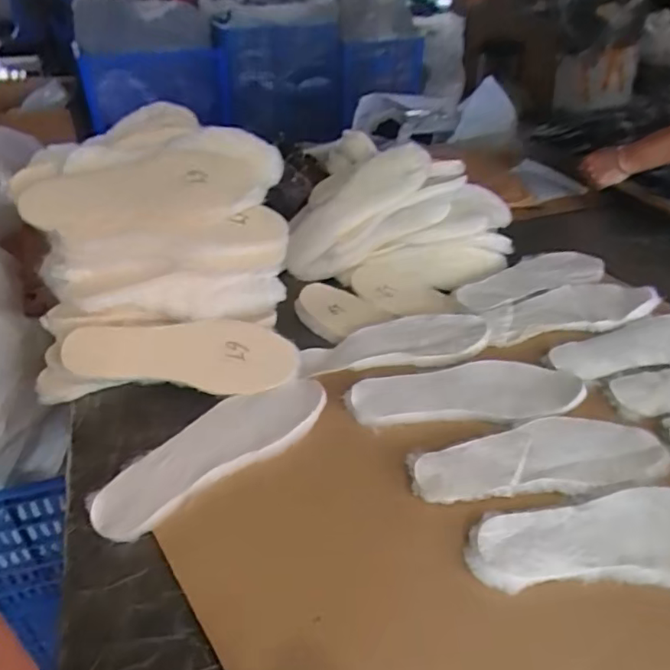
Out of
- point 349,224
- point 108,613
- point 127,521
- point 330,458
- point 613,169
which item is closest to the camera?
point 108,613

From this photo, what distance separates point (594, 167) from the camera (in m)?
1.164

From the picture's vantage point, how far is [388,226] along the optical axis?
91.1 centimetres

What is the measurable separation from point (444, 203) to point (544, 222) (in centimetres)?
28.6

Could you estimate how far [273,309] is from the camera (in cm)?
78.3

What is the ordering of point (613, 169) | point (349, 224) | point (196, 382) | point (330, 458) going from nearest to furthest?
point (330, 458), point (196, 382), point (349, 224), point (613, 169)

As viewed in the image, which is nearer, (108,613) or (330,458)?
(108,613)

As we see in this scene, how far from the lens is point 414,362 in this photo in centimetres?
73.8

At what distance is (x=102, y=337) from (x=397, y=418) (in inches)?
14.78

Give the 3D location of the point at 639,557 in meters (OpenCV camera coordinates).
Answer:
(0.281, 0.206, 0.516)

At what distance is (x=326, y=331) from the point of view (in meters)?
0.830

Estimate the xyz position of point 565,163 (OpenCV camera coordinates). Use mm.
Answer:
(540, -402, 1308)

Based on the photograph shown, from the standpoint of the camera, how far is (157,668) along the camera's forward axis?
17.91 inches

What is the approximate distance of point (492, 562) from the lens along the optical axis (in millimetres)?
515

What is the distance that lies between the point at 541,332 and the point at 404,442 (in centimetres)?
29.7

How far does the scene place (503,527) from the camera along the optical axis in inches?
21.27

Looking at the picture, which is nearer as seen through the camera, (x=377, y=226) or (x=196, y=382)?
(x=196, y=382)

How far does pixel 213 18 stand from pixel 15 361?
87.75 inches

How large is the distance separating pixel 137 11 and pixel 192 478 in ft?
7.299

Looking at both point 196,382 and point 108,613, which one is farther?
point 196,382

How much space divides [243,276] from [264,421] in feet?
0.697

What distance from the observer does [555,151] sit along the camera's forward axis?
1.369 meters

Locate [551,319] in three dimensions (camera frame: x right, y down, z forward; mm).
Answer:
(312, -23, 805)
